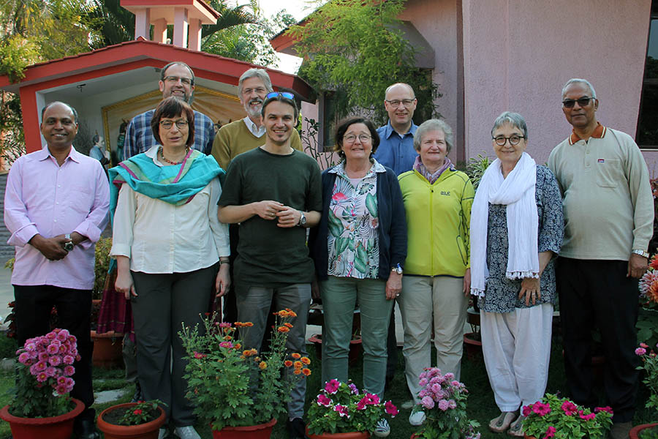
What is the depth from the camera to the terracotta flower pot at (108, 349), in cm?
499.6
